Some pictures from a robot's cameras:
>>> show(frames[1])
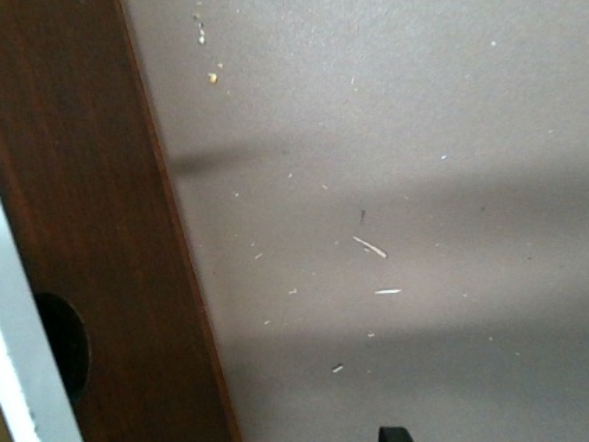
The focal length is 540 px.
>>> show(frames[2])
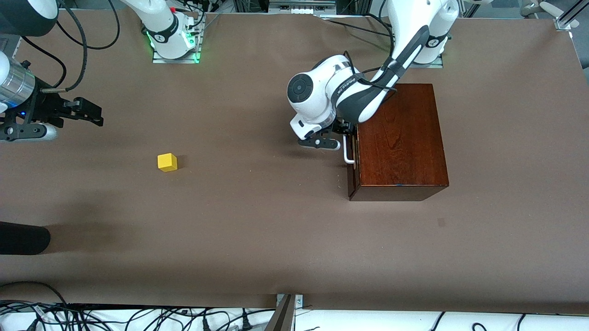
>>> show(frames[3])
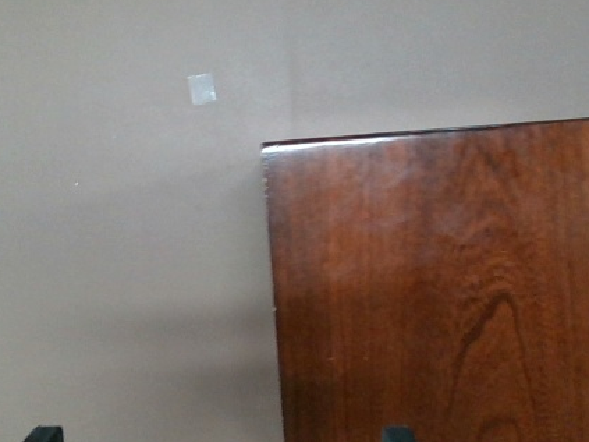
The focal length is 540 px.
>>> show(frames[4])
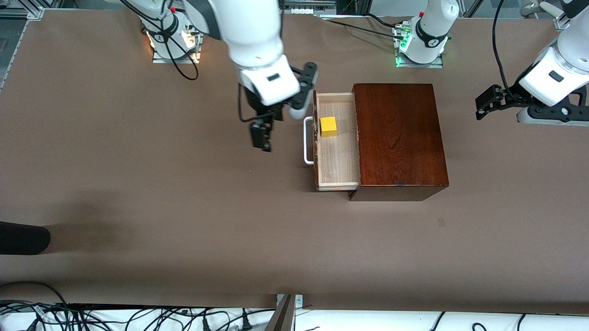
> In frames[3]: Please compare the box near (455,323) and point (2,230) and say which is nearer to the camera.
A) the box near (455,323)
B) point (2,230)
A
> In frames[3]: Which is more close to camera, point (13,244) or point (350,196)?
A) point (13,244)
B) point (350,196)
B
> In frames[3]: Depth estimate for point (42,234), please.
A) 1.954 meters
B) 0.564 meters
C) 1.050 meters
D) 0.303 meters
B
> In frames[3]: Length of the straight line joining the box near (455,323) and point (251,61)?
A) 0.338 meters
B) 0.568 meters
A
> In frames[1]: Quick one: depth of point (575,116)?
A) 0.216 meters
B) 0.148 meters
A
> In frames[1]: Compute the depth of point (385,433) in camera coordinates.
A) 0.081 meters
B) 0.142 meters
B
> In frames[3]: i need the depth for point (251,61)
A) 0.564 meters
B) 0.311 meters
A
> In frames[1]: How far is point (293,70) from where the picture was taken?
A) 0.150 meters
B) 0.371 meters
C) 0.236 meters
C
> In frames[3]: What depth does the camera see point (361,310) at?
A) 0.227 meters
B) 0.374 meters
B
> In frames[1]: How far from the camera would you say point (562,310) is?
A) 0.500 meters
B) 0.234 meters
B
